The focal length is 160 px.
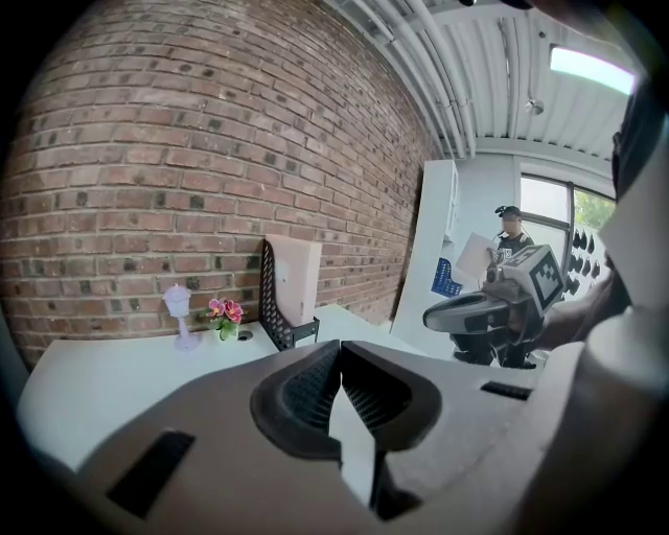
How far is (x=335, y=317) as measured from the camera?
68.9cm

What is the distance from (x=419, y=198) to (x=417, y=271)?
71.0 centimetres

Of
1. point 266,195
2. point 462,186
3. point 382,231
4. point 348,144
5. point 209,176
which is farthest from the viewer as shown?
point 462,186

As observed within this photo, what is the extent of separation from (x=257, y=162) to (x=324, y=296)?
0.629 metres

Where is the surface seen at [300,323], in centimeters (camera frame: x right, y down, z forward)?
(-9.1, 14.6, 38.2)

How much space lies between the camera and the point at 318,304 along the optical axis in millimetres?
759

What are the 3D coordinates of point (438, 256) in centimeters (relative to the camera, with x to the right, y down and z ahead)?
(83.7, -7.7, 116.3)

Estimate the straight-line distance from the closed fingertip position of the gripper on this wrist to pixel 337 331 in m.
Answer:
0.514

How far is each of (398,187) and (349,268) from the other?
0.714 meters

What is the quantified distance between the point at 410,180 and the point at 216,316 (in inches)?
58.15

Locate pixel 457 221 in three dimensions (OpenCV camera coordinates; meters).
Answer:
(1.481, -0.552, 1.620)

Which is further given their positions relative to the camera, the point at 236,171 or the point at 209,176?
the point at 236,171

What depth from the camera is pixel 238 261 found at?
1.513ft

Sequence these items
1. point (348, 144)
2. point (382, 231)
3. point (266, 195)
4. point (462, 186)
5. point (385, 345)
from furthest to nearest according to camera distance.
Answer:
point (462, 186) → point (382, 231) → point (348, 144) → point (385, 345) → point (266, 195)

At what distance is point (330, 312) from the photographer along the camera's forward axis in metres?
0.718

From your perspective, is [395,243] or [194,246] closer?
[194,246]

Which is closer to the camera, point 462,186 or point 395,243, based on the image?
point 395,243

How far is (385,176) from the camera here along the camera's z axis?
88.6 cm

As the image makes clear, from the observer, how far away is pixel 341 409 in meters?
0.279

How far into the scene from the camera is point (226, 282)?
1.462 ft

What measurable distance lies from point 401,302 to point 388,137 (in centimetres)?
133.3

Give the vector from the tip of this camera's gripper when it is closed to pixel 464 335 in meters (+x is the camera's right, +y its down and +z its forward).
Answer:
(0.159, 0.038, 0.053)

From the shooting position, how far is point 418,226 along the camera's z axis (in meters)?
1.263

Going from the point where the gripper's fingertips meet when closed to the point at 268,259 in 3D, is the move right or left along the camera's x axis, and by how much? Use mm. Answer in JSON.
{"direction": "left", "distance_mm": 224}

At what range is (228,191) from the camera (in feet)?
1.265

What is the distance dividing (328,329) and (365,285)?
49.7 cm

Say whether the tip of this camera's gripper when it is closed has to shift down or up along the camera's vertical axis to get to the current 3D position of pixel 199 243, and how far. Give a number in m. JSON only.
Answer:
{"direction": "up", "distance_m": 0.116}
